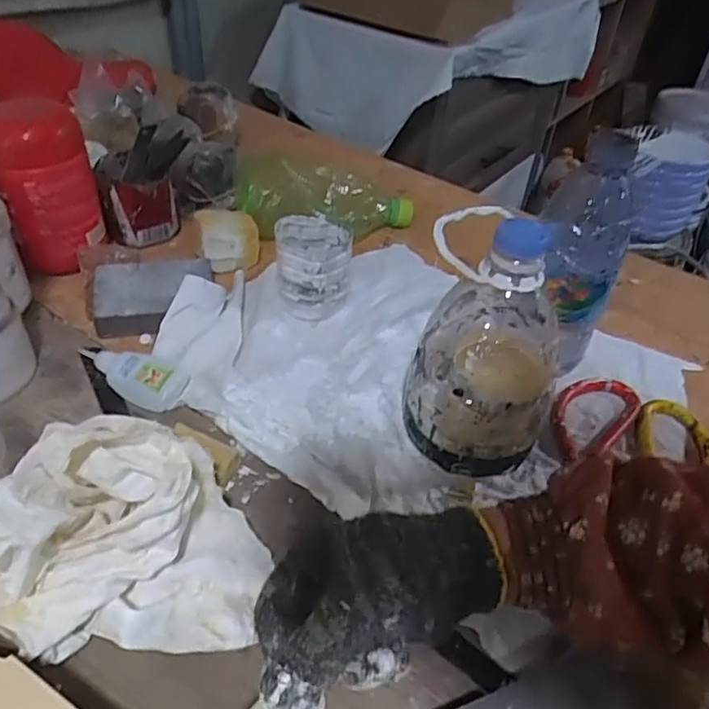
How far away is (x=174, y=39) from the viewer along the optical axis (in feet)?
4.41

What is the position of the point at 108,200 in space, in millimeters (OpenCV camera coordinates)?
(-237, -148, 593)

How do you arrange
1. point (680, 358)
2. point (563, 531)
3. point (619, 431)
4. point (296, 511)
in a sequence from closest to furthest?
point (563, 531) < point (296, 511) < point (619, 431) < point (680, 358)

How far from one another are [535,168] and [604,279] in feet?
4.60

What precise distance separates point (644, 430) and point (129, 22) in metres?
1.25

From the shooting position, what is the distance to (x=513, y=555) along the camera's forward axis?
30.4 cm

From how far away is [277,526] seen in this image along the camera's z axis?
39.9 cm

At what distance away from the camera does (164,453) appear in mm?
344

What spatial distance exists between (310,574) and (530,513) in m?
0.11

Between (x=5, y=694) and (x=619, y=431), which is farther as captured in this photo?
(x=619, y=431)

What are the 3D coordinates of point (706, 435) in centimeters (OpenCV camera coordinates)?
(26.7, 6.1, 46.9)

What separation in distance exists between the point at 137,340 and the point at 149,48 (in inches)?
40.01

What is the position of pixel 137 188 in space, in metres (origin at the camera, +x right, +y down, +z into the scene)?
(-0.207, -0.158, 0.586)

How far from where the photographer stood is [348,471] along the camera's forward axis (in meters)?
0.43

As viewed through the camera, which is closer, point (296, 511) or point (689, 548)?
point (689, 548)

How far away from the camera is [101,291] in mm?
523

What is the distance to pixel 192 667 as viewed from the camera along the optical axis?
331mm

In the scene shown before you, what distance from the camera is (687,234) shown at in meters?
1.55

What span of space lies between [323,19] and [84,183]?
921 mm

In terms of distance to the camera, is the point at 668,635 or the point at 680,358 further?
the point at 680,358

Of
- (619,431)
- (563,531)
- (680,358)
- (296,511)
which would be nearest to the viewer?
(563,531)

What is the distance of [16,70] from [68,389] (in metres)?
0.52

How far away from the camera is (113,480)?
0.34 m
